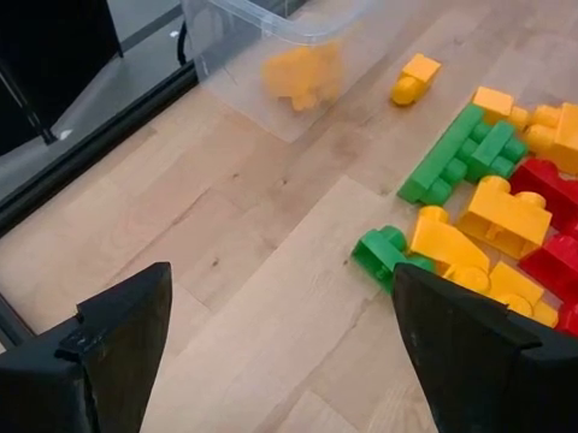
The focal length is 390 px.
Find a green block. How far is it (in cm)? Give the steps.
Location: (377, 253)
Opposite edges: (373, 278), (406, 245)
Apparent size = √((406 − 373)² + (278 − 245)²) = 47 px
True size ≈ 4.0 cm
Depth = focal length × true size / apparent size = 390 × 4.0 / 47 = 33.2 cm
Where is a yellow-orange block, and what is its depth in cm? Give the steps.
Location: (505, 218)
Opposite edges: (493, 245), (521, 192)
Apparent size = √((521 − 493)² + (245 − 192)²) = 60 px
True size ≈ 5.5 cm
Depth = focal length × true size / apparent size = 390 × 5.5 / 60 = 35.8 cm
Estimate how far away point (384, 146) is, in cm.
41.8
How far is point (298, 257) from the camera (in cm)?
35.7
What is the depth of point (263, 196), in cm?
39.1
